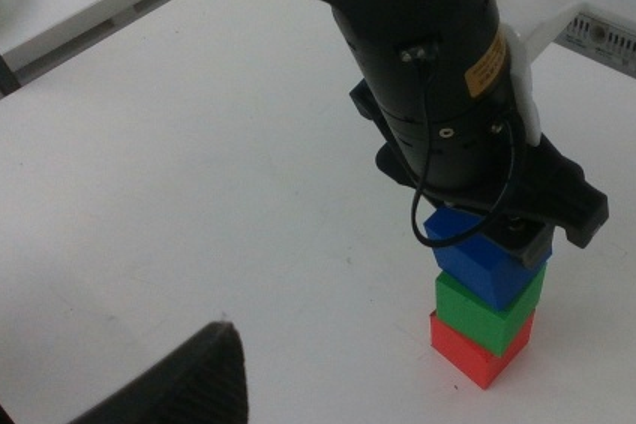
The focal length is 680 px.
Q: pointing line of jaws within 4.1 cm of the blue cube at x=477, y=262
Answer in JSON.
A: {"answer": false}
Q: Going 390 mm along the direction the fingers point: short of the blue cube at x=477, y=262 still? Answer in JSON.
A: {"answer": false}
